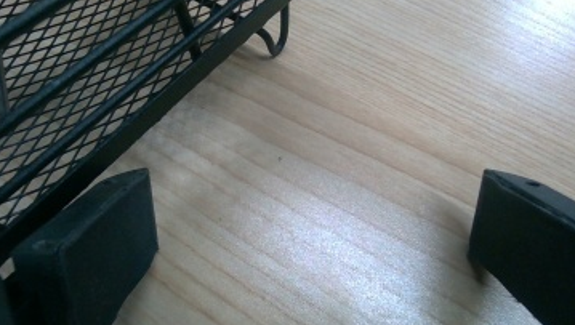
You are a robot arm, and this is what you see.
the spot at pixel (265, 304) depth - 8.7 cm
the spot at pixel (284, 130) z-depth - 11.1 cm
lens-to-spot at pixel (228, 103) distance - 11.6 cm
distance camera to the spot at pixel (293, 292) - 8.9 cm
